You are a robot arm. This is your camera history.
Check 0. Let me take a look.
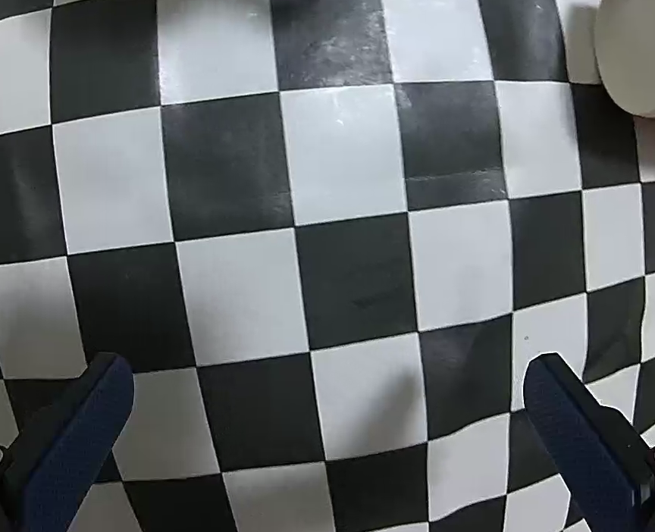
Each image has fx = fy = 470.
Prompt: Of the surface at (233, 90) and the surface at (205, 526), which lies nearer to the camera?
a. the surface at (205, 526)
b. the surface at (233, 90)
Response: b

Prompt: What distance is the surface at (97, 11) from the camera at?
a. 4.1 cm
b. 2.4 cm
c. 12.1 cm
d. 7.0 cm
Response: c

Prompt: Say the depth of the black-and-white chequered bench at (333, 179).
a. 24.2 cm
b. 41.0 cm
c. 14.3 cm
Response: c

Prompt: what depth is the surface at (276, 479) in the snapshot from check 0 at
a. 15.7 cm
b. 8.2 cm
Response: a

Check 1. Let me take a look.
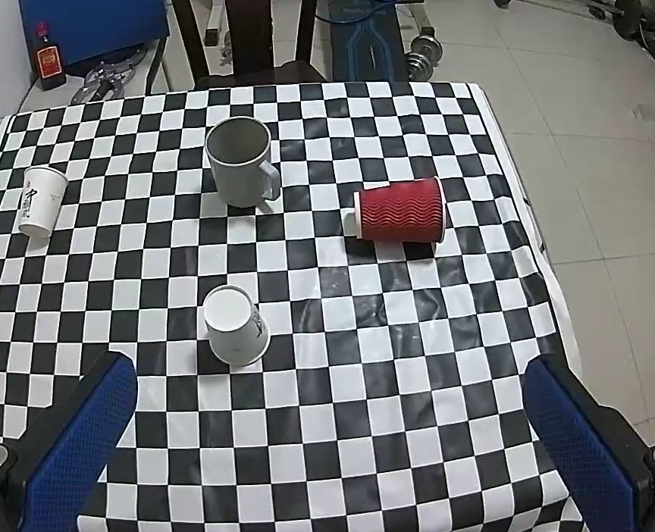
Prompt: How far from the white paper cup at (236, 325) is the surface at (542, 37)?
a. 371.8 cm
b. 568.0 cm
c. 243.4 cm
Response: c

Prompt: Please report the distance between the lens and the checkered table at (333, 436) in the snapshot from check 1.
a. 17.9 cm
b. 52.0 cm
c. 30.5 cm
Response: b

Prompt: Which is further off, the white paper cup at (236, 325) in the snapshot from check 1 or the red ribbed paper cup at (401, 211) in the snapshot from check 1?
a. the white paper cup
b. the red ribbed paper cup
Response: b

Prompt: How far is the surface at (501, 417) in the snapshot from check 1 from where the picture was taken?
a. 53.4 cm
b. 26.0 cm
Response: a

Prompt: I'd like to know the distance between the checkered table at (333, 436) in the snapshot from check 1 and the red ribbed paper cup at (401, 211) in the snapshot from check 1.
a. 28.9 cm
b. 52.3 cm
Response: a

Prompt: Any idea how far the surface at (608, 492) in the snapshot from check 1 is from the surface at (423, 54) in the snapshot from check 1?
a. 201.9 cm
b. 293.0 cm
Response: a

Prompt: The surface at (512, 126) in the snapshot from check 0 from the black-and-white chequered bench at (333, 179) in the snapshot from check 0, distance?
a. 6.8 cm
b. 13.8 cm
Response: a

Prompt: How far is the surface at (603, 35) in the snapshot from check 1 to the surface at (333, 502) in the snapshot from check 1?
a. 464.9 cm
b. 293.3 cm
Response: b

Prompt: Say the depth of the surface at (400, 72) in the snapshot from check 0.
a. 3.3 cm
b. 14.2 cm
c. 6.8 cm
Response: b

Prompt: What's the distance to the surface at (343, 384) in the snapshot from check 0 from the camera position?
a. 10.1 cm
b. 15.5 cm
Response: b

